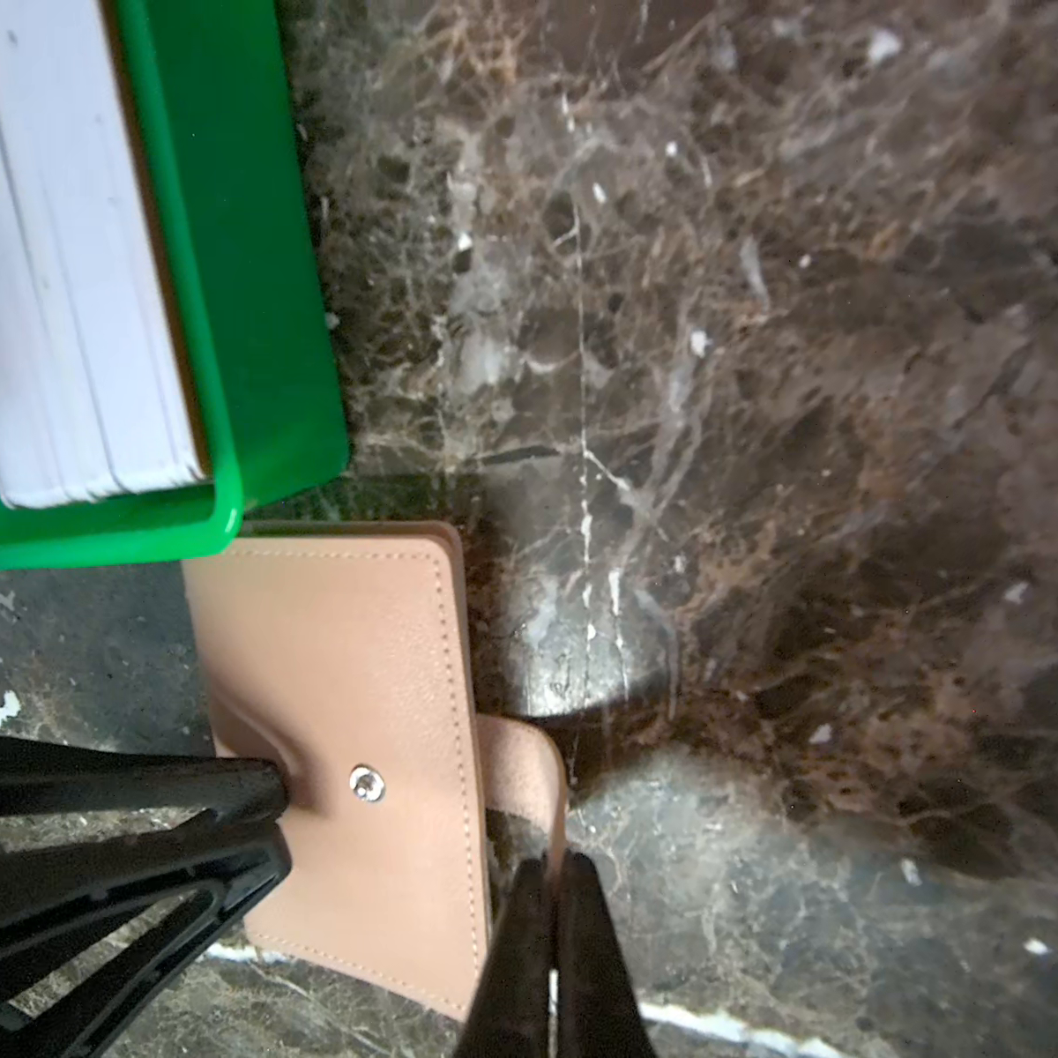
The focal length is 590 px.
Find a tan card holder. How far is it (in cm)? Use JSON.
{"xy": [328, 619], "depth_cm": 12.8}
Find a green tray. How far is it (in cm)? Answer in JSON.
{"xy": [211, 97], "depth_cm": 10.0}
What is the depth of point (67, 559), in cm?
11.9
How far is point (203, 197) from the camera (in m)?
0.095
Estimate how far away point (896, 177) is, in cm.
9.0
